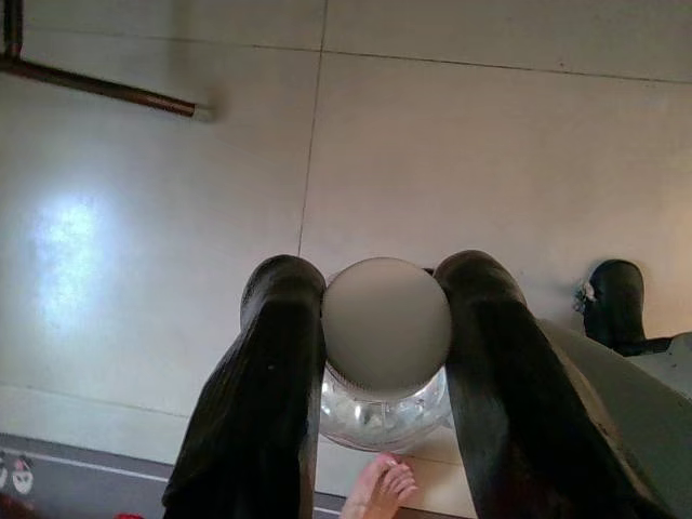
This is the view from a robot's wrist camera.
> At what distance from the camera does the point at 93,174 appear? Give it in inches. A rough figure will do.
About 29 in.
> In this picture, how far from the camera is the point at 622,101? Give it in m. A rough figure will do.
About 0.61 m.
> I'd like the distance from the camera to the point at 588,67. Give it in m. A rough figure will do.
About 0.61 m.
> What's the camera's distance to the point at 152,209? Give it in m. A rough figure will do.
About 0.73 m.
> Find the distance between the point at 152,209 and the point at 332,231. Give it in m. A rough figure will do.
About 0.30 m.
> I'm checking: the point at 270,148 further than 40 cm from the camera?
Yes.
